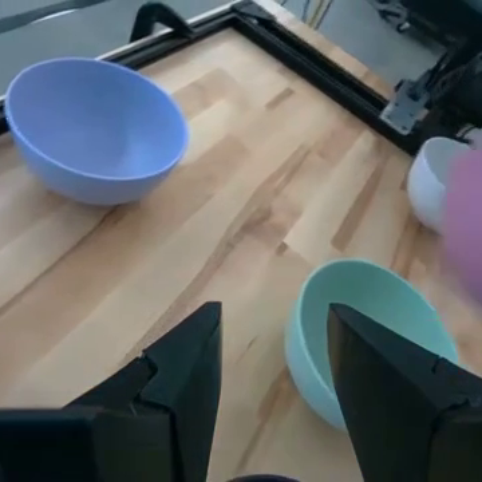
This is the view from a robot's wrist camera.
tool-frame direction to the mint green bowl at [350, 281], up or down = down
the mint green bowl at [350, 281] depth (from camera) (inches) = 14.4
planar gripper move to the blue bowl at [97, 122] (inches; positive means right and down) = -5.8, -0.9
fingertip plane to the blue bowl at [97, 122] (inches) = 13.4
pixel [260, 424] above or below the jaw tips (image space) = below
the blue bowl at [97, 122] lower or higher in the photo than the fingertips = higher
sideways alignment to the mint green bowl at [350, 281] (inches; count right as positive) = 3.3
